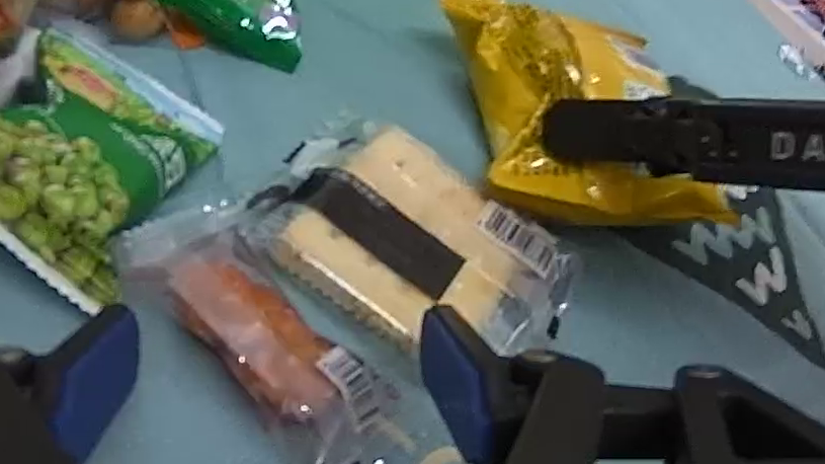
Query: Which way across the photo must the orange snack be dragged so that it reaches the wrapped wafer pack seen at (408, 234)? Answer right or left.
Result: right
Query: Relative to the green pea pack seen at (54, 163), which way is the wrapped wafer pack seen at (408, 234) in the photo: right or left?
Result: right
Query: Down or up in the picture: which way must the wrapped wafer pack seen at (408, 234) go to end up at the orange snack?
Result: down
